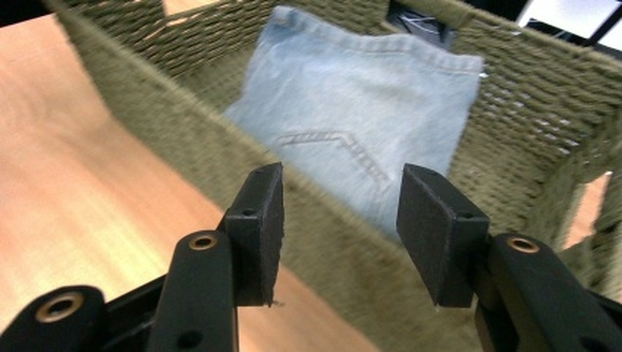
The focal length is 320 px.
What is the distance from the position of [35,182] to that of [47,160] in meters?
0.024

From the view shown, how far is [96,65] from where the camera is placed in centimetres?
24.8

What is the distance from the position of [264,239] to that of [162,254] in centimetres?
19.9

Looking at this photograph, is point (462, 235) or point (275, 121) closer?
point (462, 235)

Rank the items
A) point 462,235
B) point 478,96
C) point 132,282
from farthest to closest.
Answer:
point 478,96, point 132,282, point 462,235

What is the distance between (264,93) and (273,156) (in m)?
0.132

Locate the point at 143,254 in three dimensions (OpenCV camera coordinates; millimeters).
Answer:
(-126, 60, 240)

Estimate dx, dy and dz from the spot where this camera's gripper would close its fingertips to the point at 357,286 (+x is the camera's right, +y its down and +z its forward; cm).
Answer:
(1.7, 5.5, 6.3)

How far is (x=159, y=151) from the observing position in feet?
0.928

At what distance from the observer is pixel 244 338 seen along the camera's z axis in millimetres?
212

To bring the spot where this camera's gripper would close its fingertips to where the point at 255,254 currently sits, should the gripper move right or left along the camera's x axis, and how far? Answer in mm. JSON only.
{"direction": "left", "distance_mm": 22}

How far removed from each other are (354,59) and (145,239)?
9.08 inches

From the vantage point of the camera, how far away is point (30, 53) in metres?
0.375

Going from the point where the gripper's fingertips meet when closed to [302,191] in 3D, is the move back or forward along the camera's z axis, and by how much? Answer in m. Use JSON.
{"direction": "forward", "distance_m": 0.037}

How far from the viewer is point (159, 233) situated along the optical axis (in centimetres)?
25.1

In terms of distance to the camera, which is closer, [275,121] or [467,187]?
[275,121]

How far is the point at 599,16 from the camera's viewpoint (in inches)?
50.73

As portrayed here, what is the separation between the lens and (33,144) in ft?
0.964

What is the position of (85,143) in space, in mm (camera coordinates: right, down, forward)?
(-213, -31, 300)

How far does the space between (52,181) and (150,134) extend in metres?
0.097

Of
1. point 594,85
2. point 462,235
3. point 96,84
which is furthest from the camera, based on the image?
point 96,84

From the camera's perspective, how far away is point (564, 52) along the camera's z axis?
0.848 feet

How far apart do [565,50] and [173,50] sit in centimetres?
36.1

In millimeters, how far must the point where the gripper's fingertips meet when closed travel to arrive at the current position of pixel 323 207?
34

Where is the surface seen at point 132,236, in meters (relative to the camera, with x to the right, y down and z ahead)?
(-0.139, 0.048, 0.247)

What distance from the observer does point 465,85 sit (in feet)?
0.825
